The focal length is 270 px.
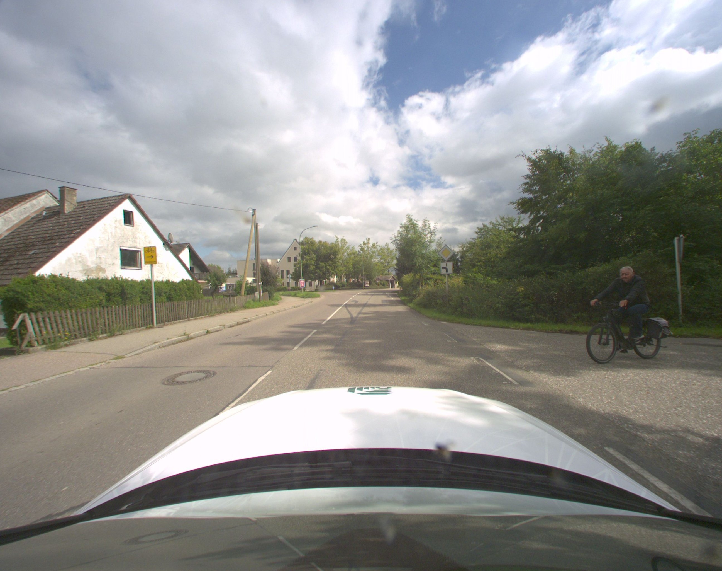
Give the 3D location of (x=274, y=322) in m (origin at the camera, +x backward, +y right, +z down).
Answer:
(-11.48, -3.90, 1.62)

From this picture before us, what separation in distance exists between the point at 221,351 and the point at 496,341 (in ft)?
22.4

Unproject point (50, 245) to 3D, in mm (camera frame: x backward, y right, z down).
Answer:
(-13501, -15753, -1875)

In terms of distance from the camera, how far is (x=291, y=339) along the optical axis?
25.6ft

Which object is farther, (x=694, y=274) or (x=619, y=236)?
(x=619, y=236)

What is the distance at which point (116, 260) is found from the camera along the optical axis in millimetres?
15095

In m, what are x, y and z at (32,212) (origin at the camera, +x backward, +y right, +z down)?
(-17.10, -21.10, -4.49)

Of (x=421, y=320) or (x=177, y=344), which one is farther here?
(x=421, y=320)

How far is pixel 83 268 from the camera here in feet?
45.2

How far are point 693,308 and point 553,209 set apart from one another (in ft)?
19.8

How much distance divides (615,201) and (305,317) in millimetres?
14761

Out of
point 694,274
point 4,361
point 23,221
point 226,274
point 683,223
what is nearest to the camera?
point 4,361

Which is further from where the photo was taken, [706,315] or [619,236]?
[619,236]

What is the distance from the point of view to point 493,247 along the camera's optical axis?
2247 cm

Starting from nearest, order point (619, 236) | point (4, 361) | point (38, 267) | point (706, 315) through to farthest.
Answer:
point (4, 361) < point (706, 315) < point (38, 267) < point (619, 236)

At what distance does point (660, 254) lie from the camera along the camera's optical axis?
31.4ft

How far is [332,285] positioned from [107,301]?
198 feet

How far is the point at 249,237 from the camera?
75.5ft

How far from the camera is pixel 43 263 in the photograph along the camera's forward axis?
40.5 feet

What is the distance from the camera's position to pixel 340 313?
49.0 feet

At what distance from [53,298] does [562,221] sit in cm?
1764

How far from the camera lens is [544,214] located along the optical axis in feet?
47.2

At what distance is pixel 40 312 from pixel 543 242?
17.7 metres
